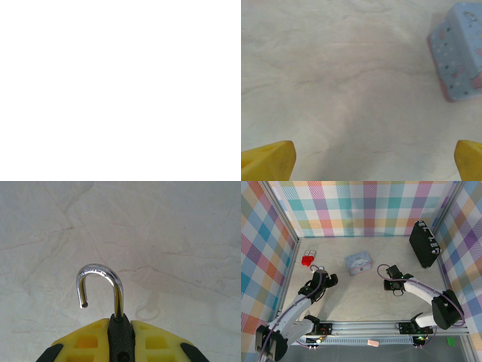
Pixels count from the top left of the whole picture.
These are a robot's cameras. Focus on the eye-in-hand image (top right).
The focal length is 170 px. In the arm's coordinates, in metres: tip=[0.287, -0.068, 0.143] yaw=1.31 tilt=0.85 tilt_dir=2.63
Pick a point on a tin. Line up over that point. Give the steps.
Tin: pixel (471, 48)
Going straight down, the gripper lands at: (347, 150)
Gap right in the picture ≈ 0.138 m
Gap up in the picture ≈ 0.118 m
Picture right, in the arm's axes = (cos(yaw), sin(yaw)) = (cos(1.31), sin(1.31)) = (0.258, 0.966)
Picture up, in the arm's axes = (-sin(yaw), cos(yaw)) = (-0.966, 0.258)
Move = gap right · picture right + gap up · picture up = 0.138 · (0.258, 0.966) + 0.118 · (-0.966, 0.258) = (-0.078, 0.164) m
Target = tip + move = (0.287, -0.068) + (-0.078, 0.164) = (0.209, 0.096) m
Length of the move = √((-0.078)² + 0.164²) = 0.182 m
Lined up already (within 0.02 m)? 0.182 ≥ 0.02, so no
